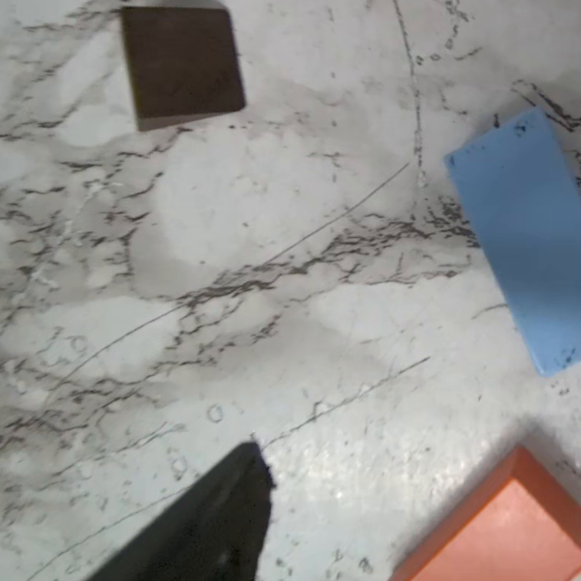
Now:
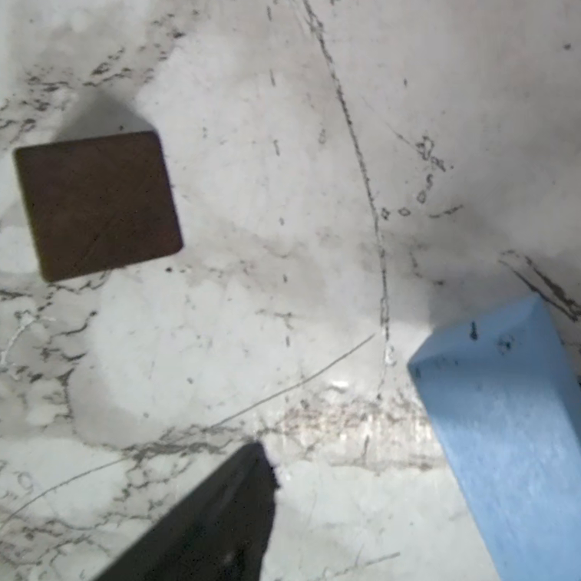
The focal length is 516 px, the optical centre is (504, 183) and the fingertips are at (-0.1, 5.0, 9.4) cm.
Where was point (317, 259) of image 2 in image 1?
[362, 104]
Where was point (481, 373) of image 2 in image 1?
[503, 156]
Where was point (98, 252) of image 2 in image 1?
[181, 99]
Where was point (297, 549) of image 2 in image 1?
[337, 368]
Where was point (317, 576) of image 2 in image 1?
[354, 393]
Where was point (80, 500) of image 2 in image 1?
[132, 355]
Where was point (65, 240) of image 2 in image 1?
[156, 85]
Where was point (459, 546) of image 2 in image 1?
[481, 342]
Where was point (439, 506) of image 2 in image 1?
[464, 307]
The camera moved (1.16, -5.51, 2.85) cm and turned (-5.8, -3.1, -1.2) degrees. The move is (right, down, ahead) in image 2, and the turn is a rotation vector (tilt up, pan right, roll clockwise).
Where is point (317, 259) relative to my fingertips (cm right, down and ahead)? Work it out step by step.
Same point in image 1: (362, 104)
Lens distortion: small
Without the rotation = (362, 104) rotated by (5.8, 3.1, 1.2) degrees = (391, 48)
Parallax in y = 48 - 259 = -211 px
Pixels from centre = 48 - 183 = -135 px
Depth = (focal length * move down - pixels from centre * move ahead) / parallax = (516 * (-5.51) - (-135) * 2.85) / (-211) = (-2843.16 - (-384.75)) / (-211) = -2458.41 / (-211) = 11.7 cm
Right of the camera = (x - centre x) * depth / focal length = (317 - 504) * 11.7 / 516 = -4.2 cm
Down from the camera = (y - centre y) * depth / focal length = (259 - 183) * 11.7 / 516 = 1.7 cm
Offset = (right, down, depth) - fingertips = (-4.2, 1.7, 11.7) - (-0.1, 5.0, 9.4) = (-4.1, -3.3, 2.3) cm
Would the fingertips close on that exact spot? no
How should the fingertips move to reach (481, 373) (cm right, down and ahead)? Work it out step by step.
Same point in image 1: (503, 156)
Lens distortion: small
Without the rotation = (503, 156) rotated by (5.8, 3.1, 1.2) degrees = (532, 103)
Parallax in y = 103 - 373 = -270 px
Pixels from centre = 103 - 183 = -80 px
Depth = (focal length * move down - pixels from centre * move ahead) / parallax = (516 * (-5.51) - (-80) * 2.85) / (-270) = (-2843.16 - (-228)) / (-270) = -2615.16 / (-270) = 9.7 cm
Right of the camera: about -0.4 cm
Down from the camera: about 3.3 cm
Offset = (right, down, depth) - fingertips = (-0.4, 3.3, 9.7) - (-0.1, 5.0, 9.4) = (-0.3, -1.7, 0.3) cm
Would the fingertips close on that exact spot? maybe
